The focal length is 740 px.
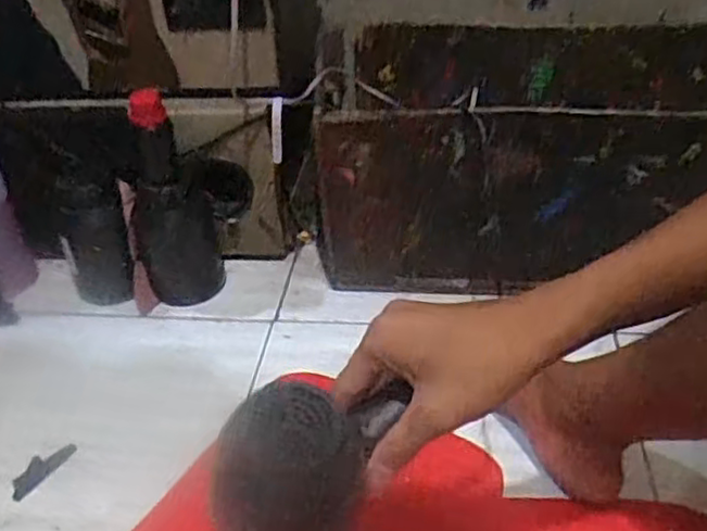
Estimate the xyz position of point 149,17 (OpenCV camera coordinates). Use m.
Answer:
(-0.229, -0.278, 0.833)

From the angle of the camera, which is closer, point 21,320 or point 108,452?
point 108,452

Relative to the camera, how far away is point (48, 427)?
2.569ft

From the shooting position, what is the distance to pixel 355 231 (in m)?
0.886

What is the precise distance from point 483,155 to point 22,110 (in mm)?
560

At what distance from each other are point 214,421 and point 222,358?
8.8 cm

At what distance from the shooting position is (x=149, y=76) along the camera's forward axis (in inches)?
34.69

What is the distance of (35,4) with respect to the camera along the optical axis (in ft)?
2.750

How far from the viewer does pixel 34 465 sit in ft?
2.421

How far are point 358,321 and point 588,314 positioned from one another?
49.9cm

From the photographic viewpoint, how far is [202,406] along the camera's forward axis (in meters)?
0.789

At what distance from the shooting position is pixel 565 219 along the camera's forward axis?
0.879 m

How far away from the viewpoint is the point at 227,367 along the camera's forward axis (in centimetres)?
83.4

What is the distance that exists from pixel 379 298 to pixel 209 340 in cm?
21.6

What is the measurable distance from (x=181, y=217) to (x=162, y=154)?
85mm

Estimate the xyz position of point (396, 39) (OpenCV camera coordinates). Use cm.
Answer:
(6.3, -33.0, 108.6)

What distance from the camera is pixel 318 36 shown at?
1.080m

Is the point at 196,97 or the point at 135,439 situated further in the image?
the point at 196,97

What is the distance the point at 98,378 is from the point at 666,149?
26.71 inches

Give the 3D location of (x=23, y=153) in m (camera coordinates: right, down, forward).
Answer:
(-0.409, -0.139, 0.919)

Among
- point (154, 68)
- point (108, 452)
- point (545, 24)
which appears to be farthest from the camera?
point (545, 24)

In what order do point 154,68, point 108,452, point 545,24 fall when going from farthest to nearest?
1. point 545,24
2. point 154,68
3. point 108,452

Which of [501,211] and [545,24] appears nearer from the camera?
[501,211]
